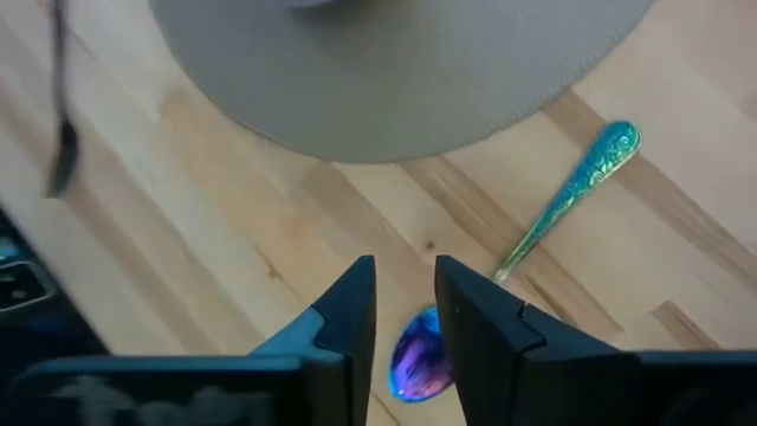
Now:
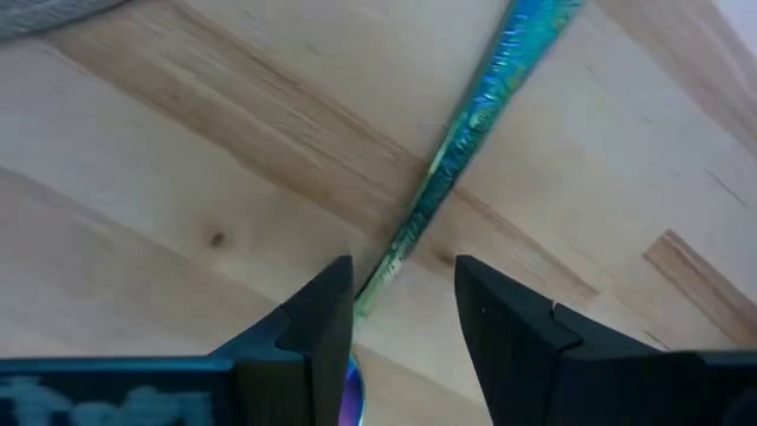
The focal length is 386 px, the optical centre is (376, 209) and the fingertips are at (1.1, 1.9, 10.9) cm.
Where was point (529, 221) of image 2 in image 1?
[579, 274]
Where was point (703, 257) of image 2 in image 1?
[696, 325]
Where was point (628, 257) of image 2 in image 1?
[641, 311]
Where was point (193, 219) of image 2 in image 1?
[422, 234]
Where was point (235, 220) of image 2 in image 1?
[439, 239]
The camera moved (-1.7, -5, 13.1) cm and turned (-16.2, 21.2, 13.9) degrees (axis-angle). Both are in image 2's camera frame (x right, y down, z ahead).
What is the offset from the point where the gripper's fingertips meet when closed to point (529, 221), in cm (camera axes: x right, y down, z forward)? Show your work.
Same point in image 1: (579, 274)
Lens distortion: small
Corrected for the turn = (579, 274) rotated by (16.2, -21.2, -13.9) degrees = (417, 134)
Shift in x = 417 − 529 = -112 px
Pixels from centre = 417 − 376 = 41 px
Depth = (focal length × move right − pixels from centre × move ahead) / shift = (386 × (-1.7) − 41 × 13.1) / (-112) = (-656.2 − 537.1) / (-112) = -1193.3 / (-112) = 10.7 cm
Right of the camera = (x − centre x) × depth / focal length = (529 − 376) × 10.7 / 386 = 4.2 cm
Down from the camera = (y − centre y) × depth / focal length = (221 − 209) × 10.7 / 386 = 0.3 cm
From the fingertips = (right, down, depth) − fingertips = (4.2, 0.3, 10.7) − (1.1, 1.9, 10.9) = (3.1, -1.6, -0.2) cm
Between the fingers? maybe
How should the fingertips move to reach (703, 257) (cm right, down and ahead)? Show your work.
Same point in image 1: (696, 325)
Lens distortion: small
Corrected for the turn = (696, 325) rotated by (16.2, -21.2, -13.9) degrees = (504, 153)
Shift in x = 504 − 703 = -199 px
Pixels from centre = 504 − 376 = 128 px
Depth = (focal length × move right − pixels from centre × move ahead) / shift = (386 × (-1.7) − 128 × 13.1) / (-199) = (-656.2 − 1676.8) / (-199) = -2333 / (-199) = 11.7 cm
Right of the camera ≈ 10.1 cm
Down from the camera ≈ 1.5 cm
From the fingertips = (right, down, depth) − fingertips = (10.1, 1.5, 11.7) − (1.1, 1.9, 10.9) = (9.0, -0.4, 0.8) cm
Between the fingers? no
